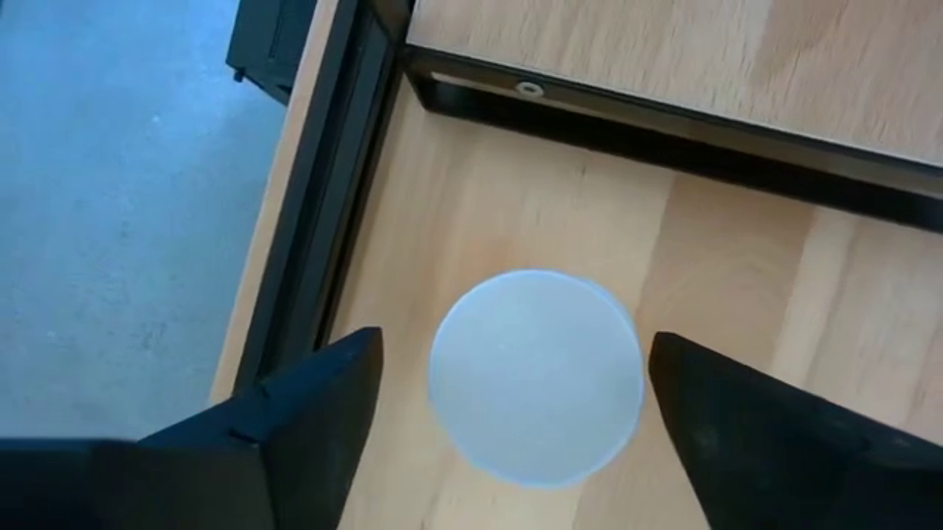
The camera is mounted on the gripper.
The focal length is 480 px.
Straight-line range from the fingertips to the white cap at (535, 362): 1.3 cm.
